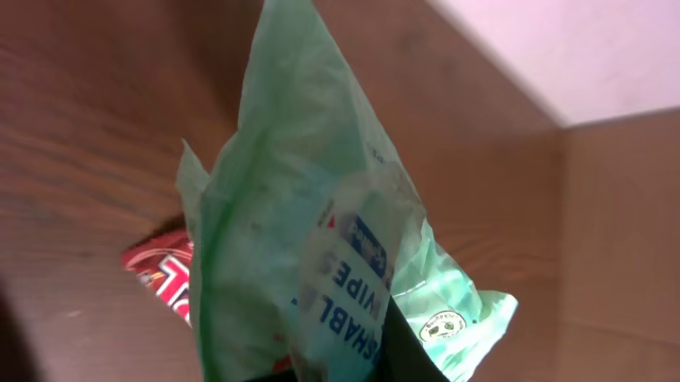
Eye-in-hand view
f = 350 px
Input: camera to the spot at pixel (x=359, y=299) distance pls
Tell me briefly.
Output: Maybe 67 mm.
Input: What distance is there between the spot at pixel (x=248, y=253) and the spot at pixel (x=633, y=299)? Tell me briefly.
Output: 798 mm
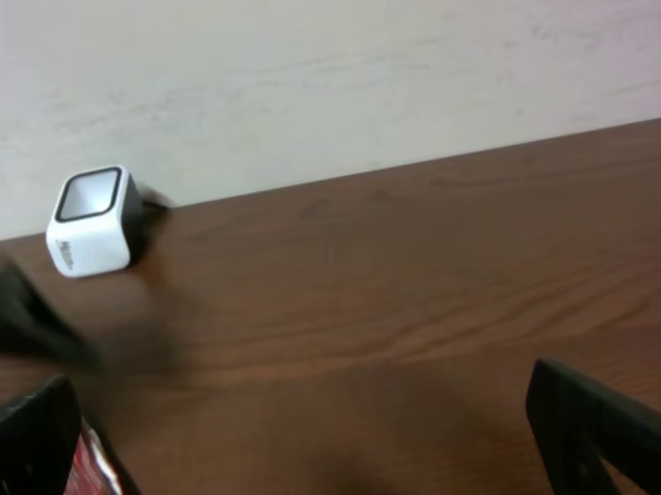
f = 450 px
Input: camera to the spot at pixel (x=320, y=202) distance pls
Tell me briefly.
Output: Maybe 546 mm.
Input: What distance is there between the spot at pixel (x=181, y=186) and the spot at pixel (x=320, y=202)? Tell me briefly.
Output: 199 mm
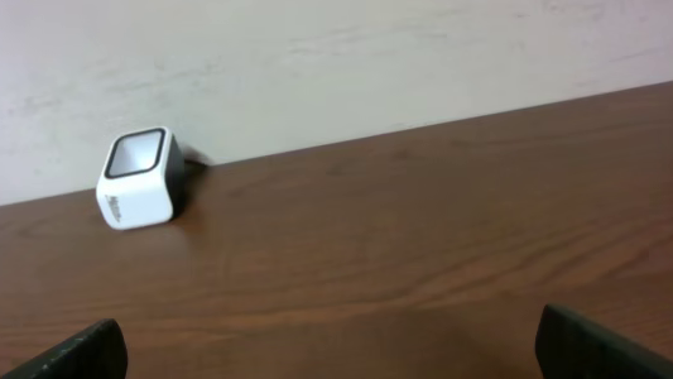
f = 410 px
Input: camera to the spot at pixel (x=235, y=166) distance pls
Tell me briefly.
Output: Maybe 602 mm.
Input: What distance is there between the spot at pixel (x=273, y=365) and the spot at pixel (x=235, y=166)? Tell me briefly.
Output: 369 mm
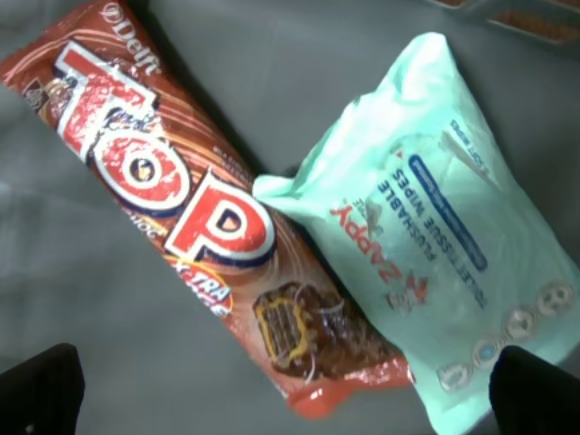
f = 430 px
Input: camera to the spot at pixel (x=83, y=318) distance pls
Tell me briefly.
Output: Maybe 173 mm.
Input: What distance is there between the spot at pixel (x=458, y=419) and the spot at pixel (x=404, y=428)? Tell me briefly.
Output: 31 mm
